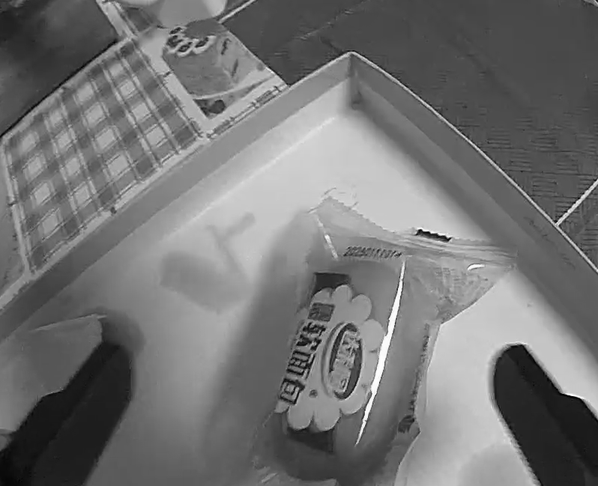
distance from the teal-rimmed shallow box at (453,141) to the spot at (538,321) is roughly 7.6 cm
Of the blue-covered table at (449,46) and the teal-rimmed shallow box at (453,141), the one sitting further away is the blue-covered table.
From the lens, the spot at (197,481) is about 16.3 cm away.
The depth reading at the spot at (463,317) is 16.3 cm.
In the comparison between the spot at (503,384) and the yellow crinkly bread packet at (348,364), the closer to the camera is the spot at (503,384).
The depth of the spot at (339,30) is 23.5 cm.
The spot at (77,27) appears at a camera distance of 26.3 cm.
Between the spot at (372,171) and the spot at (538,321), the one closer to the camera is the spot at (538,321).
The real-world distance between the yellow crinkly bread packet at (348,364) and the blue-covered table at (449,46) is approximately 17.6 cm.
